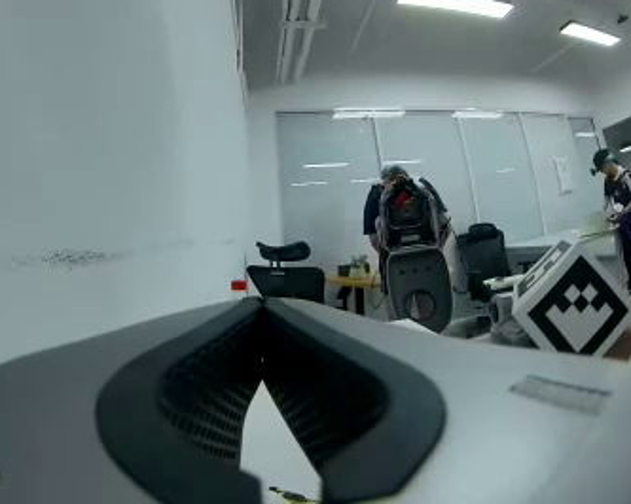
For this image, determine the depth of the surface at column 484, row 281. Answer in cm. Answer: 266.8 centimetres.
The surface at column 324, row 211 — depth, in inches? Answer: 108.6 inches.
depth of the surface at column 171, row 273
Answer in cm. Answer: 33.2 centimetres.
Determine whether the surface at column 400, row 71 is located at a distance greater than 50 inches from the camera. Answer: Yes.
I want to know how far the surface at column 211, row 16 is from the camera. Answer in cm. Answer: 53.4 centimetres.
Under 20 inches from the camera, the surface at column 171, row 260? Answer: Yes.
